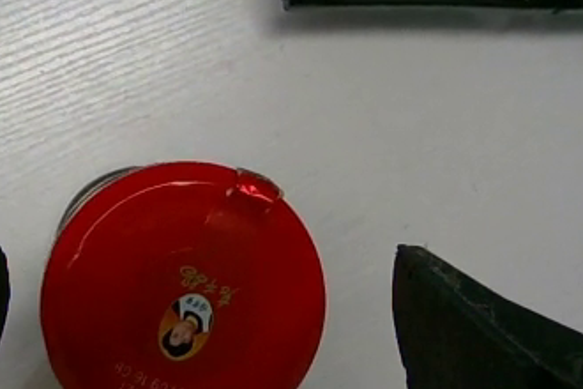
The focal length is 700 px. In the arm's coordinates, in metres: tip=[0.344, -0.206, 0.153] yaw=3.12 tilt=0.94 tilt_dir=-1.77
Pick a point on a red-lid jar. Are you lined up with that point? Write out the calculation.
Red-lid jar: pixel (186, 283)
Spot straight below the gripper: (193, 256)
Offset right in the image ≈ -0.002 m
Offset up in the image ≈ -0.006 m
Image right, in the arm's axes = (cos(yaw), sin(yaw)) = (cos(3.12), sin(3.12)) = (-1.000, 0.022)
Image up, in the arm's axes = (-sin(yaw), cos(yaw)) = (-0.022, -1.000)
Move = offset right × image right + offset up × image up = -0.002 × (-1.000, 0.022) + (-0.006) × (-0.022, -1.000) = (0.002, 0.006) m
Goal = tip + move = (0.344, -0.206) + (0.002, 0.006) = (0.346, -0.200) m
Distance to move = √(0.002² + 0.006²) = 0.006 m
Lined up (within 0.02 m)? 0.006 < 0.02, so yes
